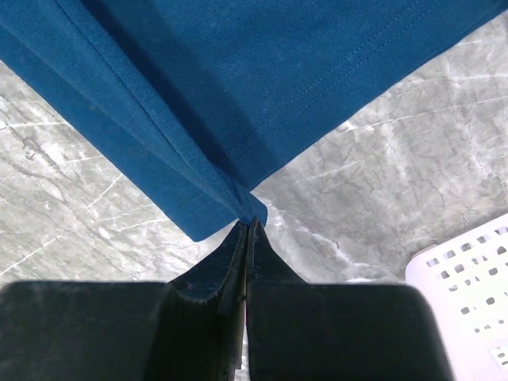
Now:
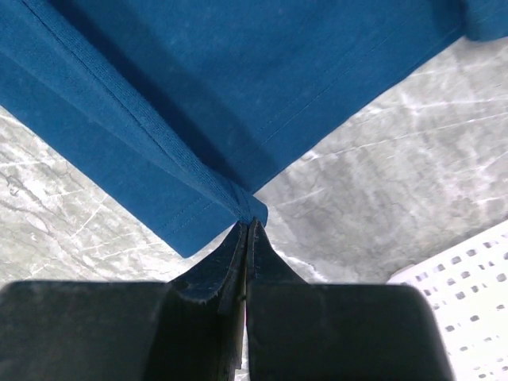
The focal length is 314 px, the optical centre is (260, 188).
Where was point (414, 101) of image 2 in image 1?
[458, 72]
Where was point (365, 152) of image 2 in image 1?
[402, 124]
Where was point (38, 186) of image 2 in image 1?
[56, 149]
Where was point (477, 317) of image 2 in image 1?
[493, 300]
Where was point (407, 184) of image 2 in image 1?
[440, 160]
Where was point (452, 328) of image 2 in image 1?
[468, 310]
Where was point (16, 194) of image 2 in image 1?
[32, 157]
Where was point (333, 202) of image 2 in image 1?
[364, 177]
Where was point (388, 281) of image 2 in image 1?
[408, 263]
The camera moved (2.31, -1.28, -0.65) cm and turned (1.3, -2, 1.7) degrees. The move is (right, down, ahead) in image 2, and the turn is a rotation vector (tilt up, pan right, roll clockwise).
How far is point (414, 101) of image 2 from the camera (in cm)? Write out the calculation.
Same point in image 1: (458, 72)
Lens distortion: small
Corrected for the turn = (458, 72) rotated by (-1.3, 2, -1.7) degrees = (468, 71)
Disparity in x = 468 - 414 = 54 px
Pixels from centre = 468 - 260 = 208 px
Depth = (focal length * move right - pixels from centre * move ahead) / disparity = (314 * 2.31 - 208 * (-0.65)) / 54 = (725.34 - (-135.2)) / 54 = 860.54 / 54 = 15.9 cm
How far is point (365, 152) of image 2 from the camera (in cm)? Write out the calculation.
Same point in image 1: (402, 124)
Lens distortion: small
Corrected for the turn = (402, 124) rotated by (-1.3, 2, -1.7) degrees = (413, 126)
Disparity in x = 413 - 365 = 48 px
Pixels from centre = 413 - 260 = 153 px
Depth = (focal length * move right - pixels from centre * move ahead) / disparity = (314 * 2.31 - 153 * (-0.65)) / 48 = (725.34 - (-99.45)) / 48 = 824.79 / 48 = 17.2 cm
